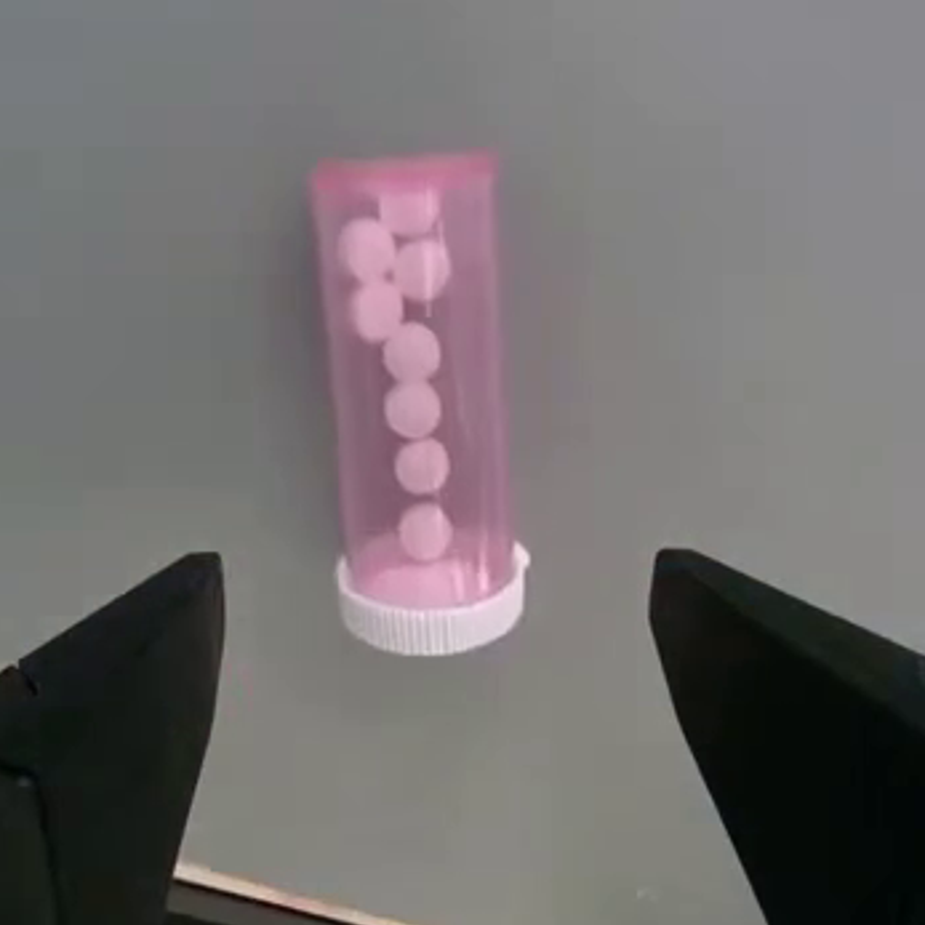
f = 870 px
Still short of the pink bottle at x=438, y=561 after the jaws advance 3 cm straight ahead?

No

